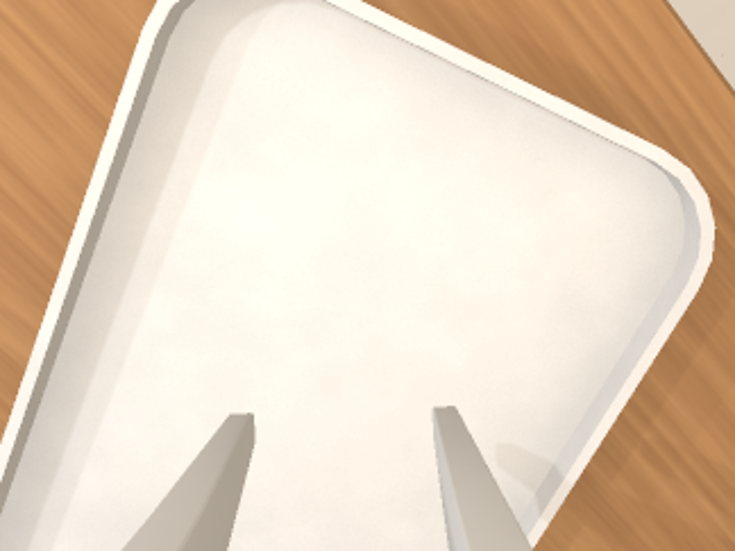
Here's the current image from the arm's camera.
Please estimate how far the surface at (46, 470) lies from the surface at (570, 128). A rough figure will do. approx. 0.21 metres
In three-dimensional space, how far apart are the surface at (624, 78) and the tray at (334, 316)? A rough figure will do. approx. 0.12 metres
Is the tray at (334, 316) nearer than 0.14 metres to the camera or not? no
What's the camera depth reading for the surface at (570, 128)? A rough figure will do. approx. 0.19 metres
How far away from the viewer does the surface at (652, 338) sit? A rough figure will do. approx. 0.20 metres
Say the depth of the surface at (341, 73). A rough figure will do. approx. 0.19 metres
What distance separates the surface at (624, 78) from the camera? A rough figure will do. approx. 0.19 metres
